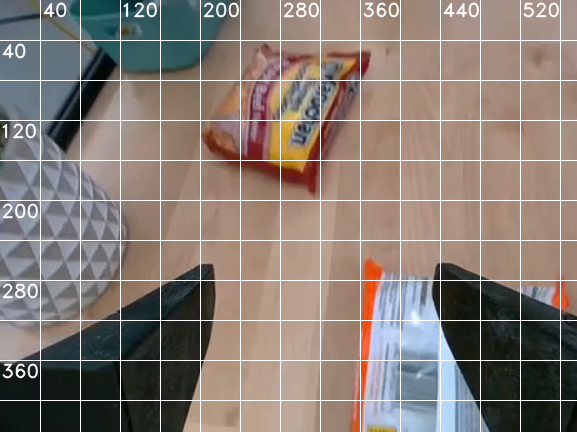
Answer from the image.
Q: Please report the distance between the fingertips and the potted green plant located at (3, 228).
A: 21.1 cm
